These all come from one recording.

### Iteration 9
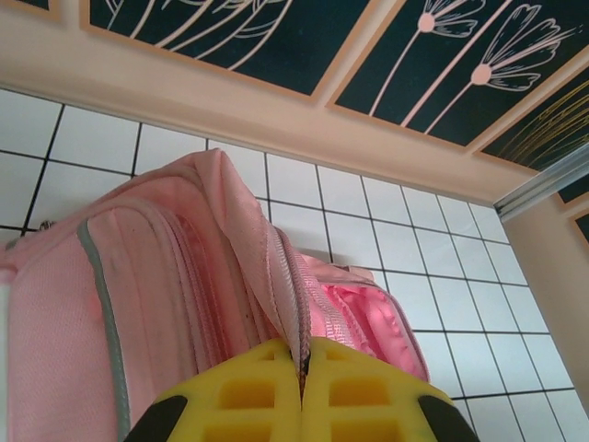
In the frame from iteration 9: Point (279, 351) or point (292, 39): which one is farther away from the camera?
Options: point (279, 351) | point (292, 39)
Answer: point (292, 39)
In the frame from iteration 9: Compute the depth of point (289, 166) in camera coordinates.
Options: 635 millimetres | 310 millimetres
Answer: 635 millimetres

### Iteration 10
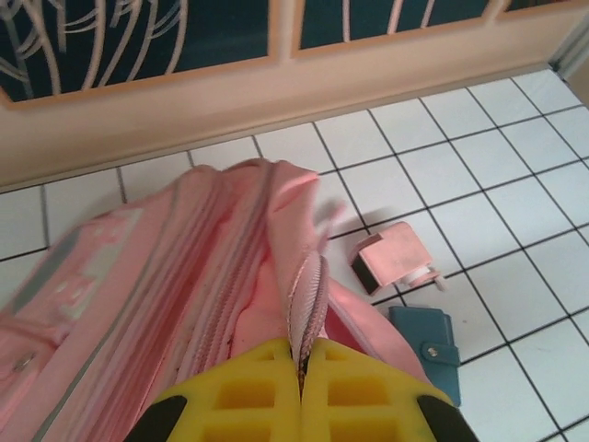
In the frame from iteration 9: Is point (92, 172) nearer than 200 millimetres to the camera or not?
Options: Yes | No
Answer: No

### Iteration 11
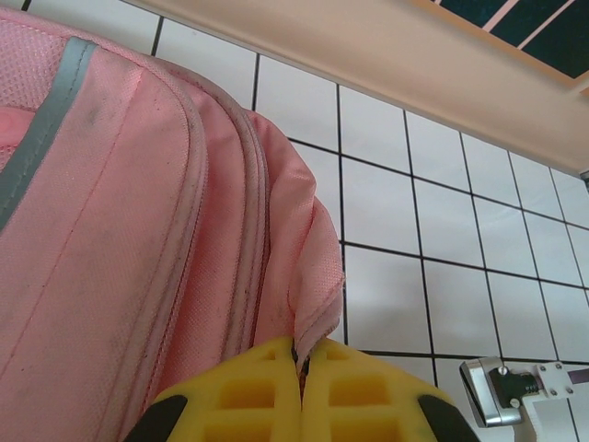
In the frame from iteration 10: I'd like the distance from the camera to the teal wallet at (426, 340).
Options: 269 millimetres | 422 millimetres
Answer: 422 millimetres

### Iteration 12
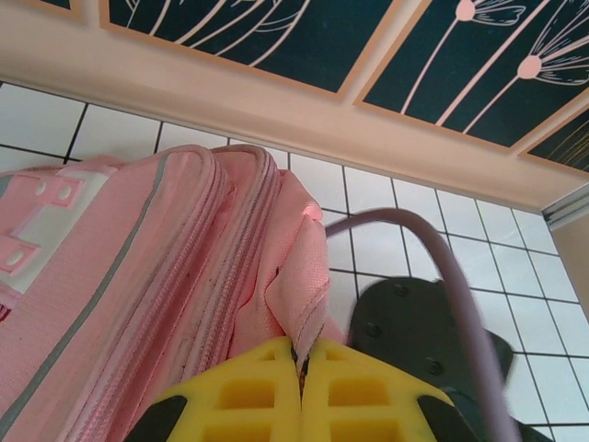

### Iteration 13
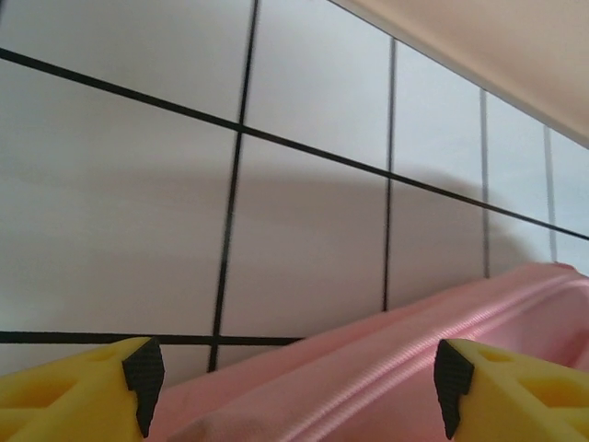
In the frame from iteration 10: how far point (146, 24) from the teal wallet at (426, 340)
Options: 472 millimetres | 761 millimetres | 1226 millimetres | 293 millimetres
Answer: 472 millimetres

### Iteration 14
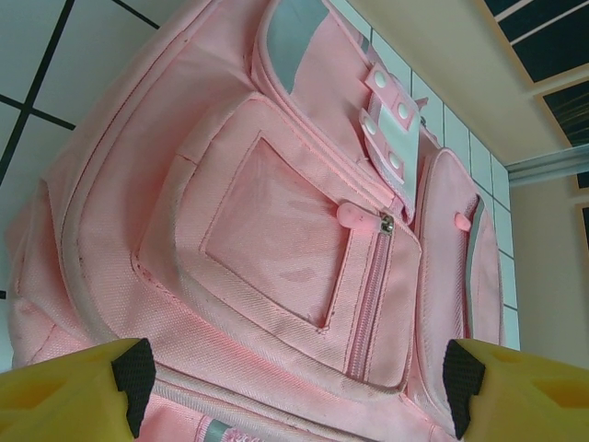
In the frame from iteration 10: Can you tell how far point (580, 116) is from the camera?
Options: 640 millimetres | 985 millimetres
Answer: 640 millimetres
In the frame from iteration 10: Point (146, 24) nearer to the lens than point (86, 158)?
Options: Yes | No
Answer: Yes
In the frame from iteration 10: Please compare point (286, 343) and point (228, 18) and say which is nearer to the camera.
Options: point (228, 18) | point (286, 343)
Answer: point (286, 343)
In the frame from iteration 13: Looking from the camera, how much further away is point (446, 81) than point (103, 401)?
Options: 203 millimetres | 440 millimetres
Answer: 203 millimetres
